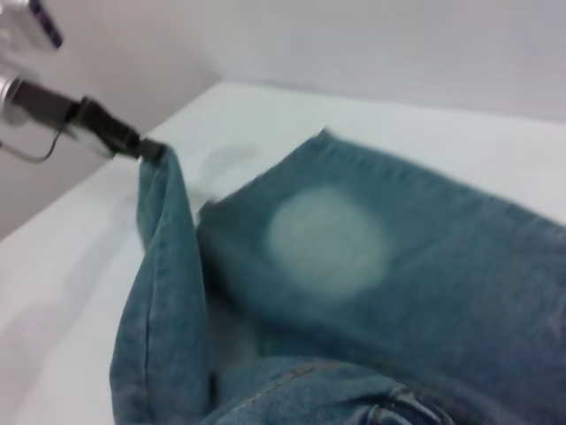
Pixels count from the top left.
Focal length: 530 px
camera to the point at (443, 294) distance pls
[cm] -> about 37.6 centimetres
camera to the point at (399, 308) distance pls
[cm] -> about 38.4 centimetres
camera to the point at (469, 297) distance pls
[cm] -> about 36.5 centimetres
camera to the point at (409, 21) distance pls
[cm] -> about 51.0 centimetres
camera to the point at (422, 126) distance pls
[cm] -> about 56.8 centimetres
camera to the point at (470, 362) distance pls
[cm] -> about 32.6 centimetres
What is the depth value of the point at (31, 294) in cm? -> about 66.8 centimetres
